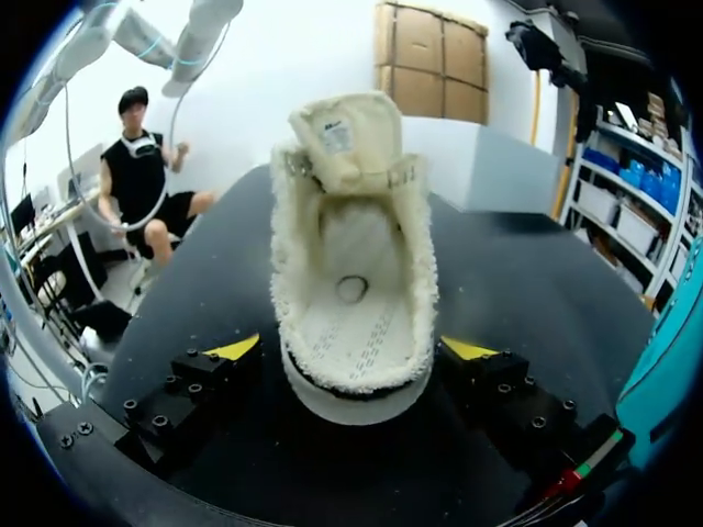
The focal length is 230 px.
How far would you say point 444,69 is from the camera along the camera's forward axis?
102.3cm

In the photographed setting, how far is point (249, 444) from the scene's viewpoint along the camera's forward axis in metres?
0.076

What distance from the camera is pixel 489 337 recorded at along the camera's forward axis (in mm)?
132

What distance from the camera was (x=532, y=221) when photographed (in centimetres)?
33.4

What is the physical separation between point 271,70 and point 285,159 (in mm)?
1489

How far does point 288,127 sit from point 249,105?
12.02 inches

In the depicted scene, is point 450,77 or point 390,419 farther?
point 450,77

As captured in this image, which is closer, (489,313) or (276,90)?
(489,313)

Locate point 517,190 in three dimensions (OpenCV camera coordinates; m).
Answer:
(0.309, -0.127, 0.336)

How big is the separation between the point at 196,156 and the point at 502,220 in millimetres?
1714

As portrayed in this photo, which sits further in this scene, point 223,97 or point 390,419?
point 223,97

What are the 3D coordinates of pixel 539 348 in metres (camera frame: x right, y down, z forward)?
(0.137, 0.065, 0.118)

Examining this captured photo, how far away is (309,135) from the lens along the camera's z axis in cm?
14.2

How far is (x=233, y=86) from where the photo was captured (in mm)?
1019

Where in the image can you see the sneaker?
[355,276]

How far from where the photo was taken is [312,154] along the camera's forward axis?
15.0 cm

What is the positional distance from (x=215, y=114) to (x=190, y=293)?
5.035ft

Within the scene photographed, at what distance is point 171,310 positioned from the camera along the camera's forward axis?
13.9 centimetres
